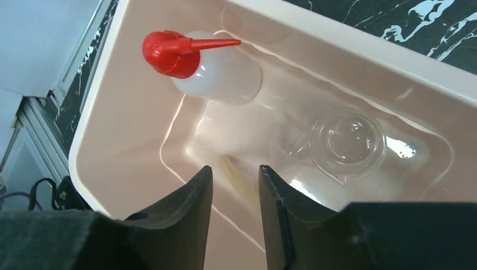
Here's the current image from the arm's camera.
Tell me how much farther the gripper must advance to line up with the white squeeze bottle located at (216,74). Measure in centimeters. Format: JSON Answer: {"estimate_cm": 9.5}
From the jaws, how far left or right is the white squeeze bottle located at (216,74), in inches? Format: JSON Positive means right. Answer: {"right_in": -0.4}
